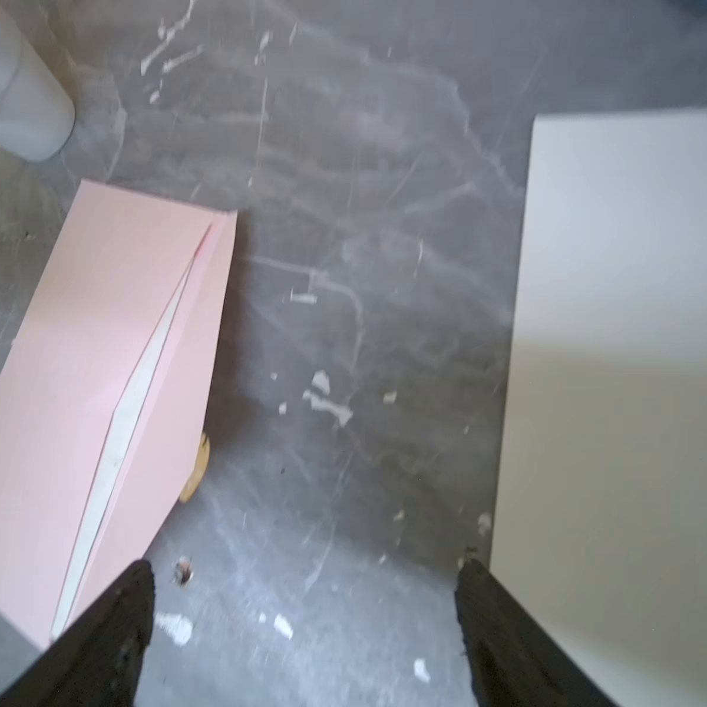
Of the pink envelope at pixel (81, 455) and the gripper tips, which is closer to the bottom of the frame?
the gripper tips
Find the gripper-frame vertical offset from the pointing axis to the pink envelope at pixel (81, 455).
down by 5.0 cm
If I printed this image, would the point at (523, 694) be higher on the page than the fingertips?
no
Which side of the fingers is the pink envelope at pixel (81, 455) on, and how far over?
left by 11.5 cm
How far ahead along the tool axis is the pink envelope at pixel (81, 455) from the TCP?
10.2 cm
